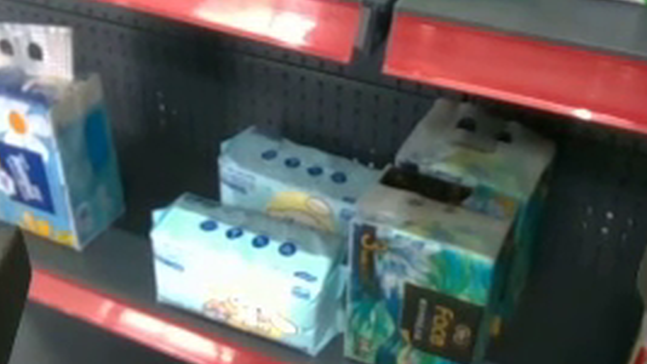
(1) Find any tissue packs and give the pixel.
Solution: (260, 268)
(2) Can you tell how far point (590, 86) is from the camera? Roughly is fine. Don't use digits.
Solution: twenty inches
